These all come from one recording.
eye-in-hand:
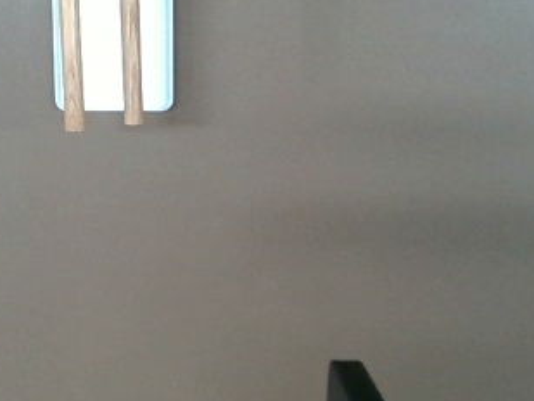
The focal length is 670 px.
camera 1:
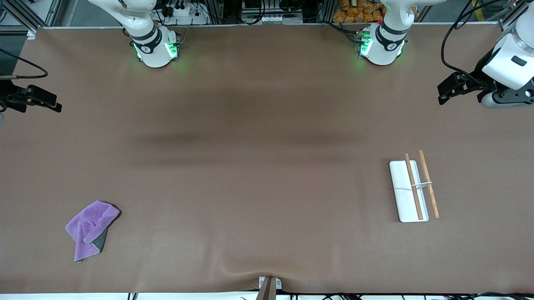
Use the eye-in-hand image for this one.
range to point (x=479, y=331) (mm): 660
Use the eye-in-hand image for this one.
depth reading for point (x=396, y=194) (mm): 624
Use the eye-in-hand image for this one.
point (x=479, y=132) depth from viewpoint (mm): 616
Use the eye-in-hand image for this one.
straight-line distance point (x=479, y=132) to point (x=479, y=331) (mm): 186
